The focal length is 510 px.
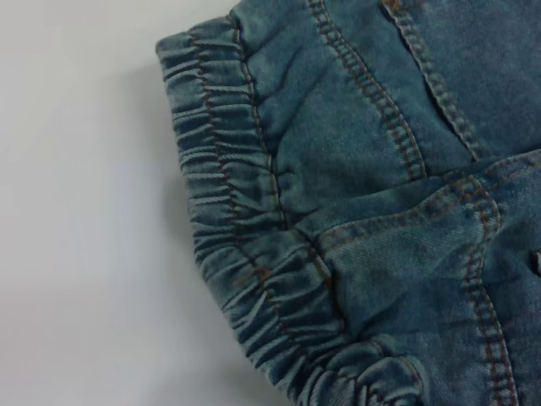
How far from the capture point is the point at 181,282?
9.47 inches

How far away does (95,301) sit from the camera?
23.7 cm

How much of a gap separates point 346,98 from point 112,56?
0.130m

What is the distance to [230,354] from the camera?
229 mm

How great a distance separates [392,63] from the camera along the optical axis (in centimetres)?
28.0

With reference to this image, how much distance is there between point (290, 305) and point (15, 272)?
12.9cm

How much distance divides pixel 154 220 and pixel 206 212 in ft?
0.090

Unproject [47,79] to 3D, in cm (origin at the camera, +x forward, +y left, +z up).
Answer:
(28.0, 11.7, 6.8)

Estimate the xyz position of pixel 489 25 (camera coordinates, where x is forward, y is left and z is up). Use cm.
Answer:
(29.2, -12.6, 10.1)

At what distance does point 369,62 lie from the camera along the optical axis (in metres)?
0.279

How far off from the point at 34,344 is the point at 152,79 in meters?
0.146

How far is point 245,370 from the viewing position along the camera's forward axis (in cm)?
22.7

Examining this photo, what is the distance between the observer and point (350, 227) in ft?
0.785

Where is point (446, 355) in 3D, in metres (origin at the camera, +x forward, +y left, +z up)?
(0.231, -0.081, -0.067)

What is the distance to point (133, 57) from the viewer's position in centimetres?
28.6

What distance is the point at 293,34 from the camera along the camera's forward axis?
27.7 cm

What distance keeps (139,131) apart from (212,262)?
0.084 metres

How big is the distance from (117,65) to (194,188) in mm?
90
